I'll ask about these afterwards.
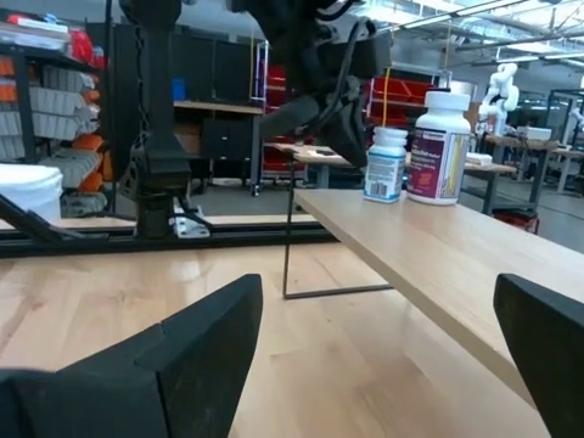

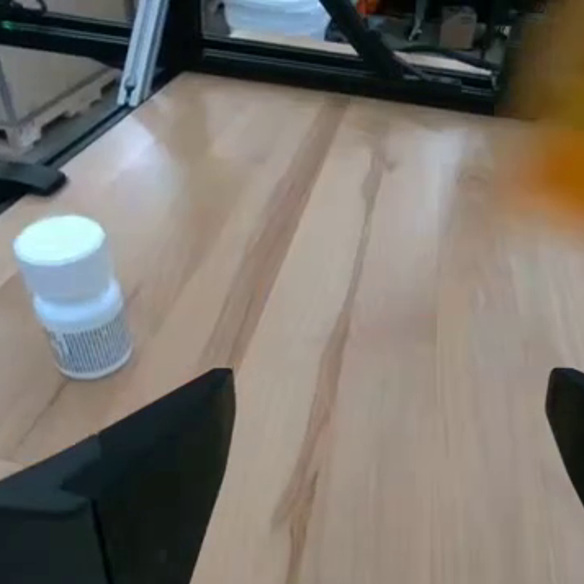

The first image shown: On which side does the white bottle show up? Right.
